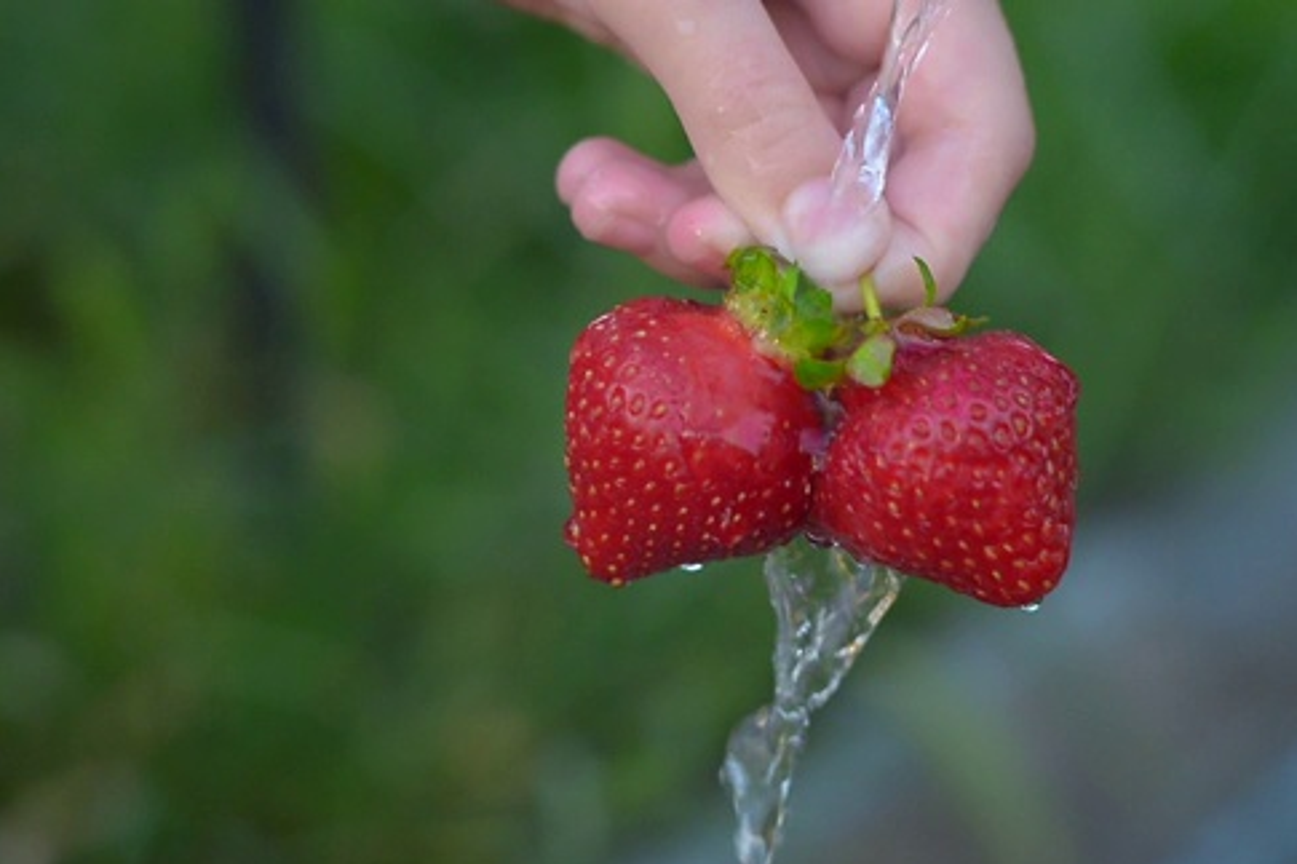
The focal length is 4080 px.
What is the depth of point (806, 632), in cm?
65.5
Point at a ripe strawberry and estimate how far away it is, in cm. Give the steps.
Pixel: (683, 442)
Edges: (675, 300), (688, 563)
Size in pixels = sqrt((688 - 675)**2 + (563 - 300)**2) = 263 px
Actual size ~ 3.6 cm
Distance from the camera = focal length * actual size / size in pixels = 4080 * 3.6 / 263 = 55.8 cm
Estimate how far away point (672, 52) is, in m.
0.58
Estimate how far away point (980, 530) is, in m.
0.56
